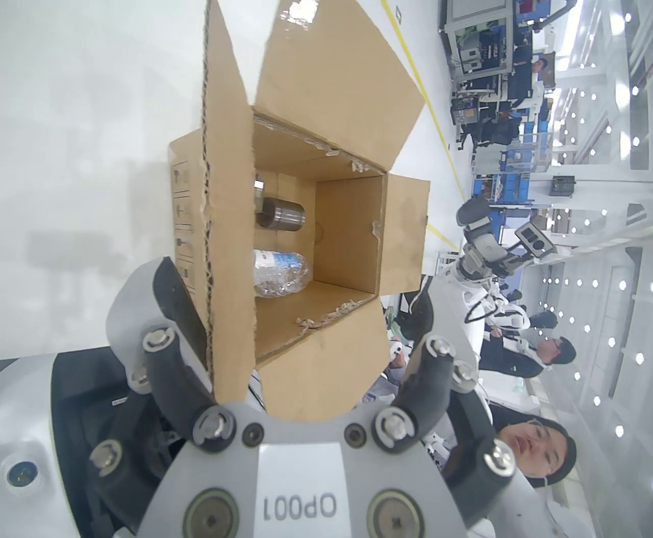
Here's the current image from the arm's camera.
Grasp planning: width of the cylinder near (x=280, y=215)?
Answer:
Somewhere near 4.9 centimeters.
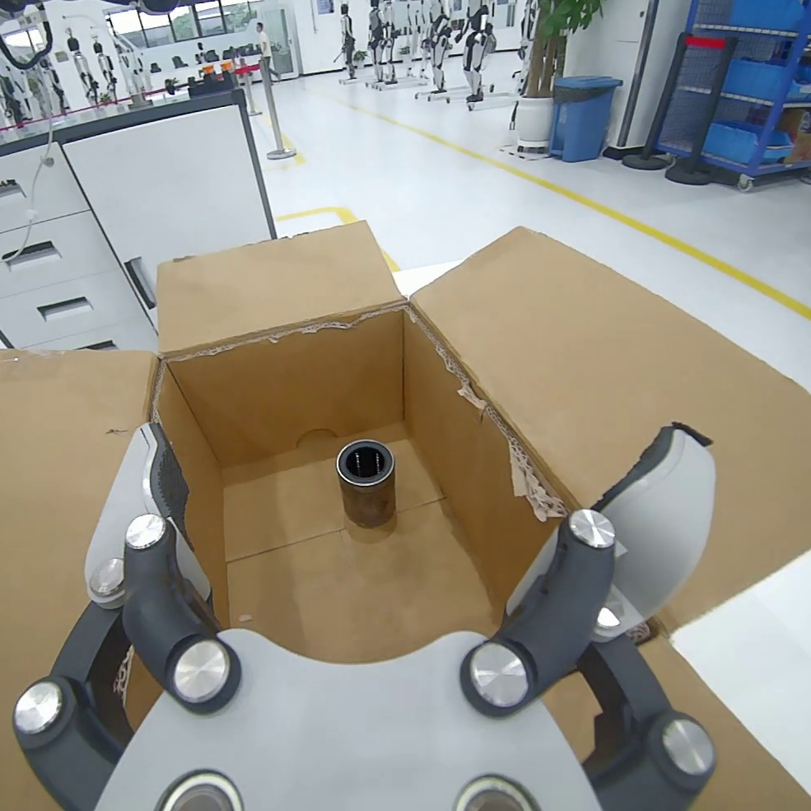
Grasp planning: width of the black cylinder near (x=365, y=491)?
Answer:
Somewhere near 4.8 centimeters.
